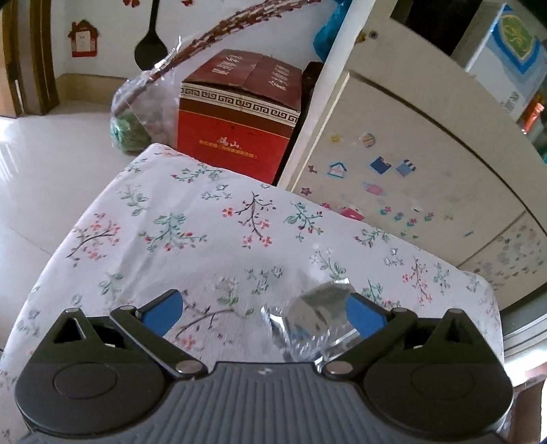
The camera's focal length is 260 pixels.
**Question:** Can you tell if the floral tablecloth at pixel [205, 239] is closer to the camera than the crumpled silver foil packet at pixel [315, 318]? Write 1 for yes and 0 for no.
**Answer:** 0

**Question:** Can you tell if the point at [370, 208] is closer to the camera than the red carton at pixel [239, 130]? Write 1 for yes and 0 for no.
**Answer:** 1

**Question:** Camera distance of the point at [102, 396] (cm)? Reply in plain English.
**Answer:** The point at [102, 396] lies at roughly 4.1 cm from the camera.

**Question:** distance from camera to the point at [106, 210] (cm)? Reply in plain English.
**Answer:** The depth of the point at [106, 210] is 20.1 cm.

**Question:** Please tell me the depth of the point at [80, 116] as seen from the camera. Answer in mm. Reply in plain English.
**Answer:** Relative to the camera, the point at [80, 116] sits at a depth of 653 mm.

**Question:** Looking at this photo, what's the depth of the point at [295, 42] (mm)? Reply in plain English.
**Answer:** The camera sees the point at [295, 42] at a depth of 477 mm.

